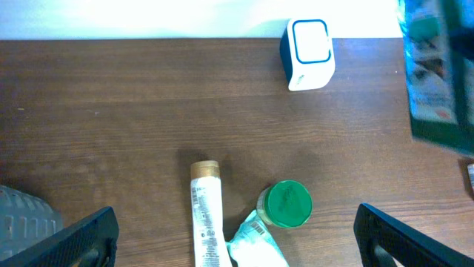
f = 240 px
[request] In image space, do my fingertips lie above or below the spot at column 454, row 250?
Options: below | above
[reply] above
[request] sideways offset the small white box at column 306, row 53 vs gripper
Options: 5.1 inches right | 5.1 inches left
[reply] 5.1 inches right
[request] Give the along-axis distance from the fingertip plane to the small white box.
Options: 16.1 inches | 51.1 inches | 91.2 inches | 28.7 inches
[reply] 16.1 inches
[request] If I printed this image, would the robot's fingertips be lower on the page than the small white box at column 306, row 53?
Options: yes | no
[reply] yes
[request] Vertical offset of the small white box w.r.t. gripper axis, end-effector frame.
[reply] 0.4 inches up.
